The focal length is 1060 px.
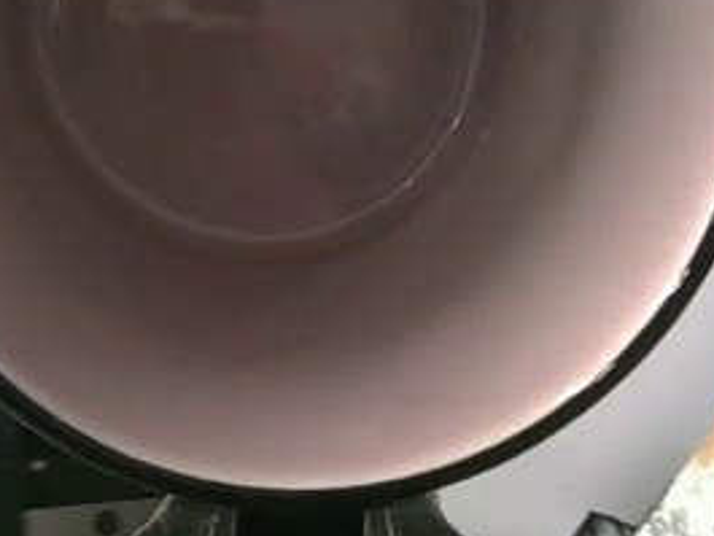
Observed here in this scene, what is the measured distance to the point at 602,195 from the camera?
0.406ft

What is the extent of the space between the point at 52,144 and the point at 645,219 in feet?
0.256

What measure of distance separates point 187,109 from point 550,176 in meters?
0.054

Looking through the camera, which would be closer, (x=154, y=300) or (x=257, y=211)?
(x=154, y=300)

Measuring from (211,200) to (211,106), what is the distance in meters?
0.014

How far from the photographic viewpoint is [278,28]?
0.507 feet

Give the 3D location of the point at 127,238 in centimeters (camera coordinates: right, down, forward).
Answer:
(-3.2, -0.4, 14.6)

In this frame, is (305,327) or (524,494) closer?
(305,327)

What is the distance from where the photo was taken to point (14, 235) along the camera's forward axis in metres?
0.120

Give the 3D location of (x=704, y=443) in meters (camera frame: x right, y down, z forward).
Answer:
(0.238, 0.121, 0.729)

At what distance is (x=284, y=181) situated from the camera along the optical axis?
157 millimetres

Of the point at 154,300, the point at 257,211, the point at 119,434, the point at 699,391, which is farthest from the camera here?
the point at 699,391

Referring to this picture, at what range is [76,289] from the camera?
126 millimetres

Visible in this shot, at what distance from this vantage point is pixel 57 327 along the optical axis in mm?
116

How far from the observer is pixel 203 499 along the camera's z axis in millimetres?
108

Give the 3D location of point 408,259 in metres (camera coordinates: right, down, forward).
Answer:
(0.007, -0.001, 0.146)

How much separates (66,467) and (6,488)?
1.6 cm

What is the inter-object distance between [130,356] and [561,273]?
0.051 m

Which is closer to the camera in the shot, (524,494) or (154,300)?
(154,300)

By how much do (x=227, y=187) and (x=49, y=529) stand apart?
0.103 metres

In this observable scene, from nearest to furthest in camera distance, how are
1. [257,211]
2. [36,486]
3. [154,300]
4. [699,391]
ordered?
[154,300] < [257,211] < [36,486] < [699,391]

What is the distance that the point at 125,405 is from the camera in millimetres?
113

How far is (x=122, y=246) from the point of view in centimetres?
14.4
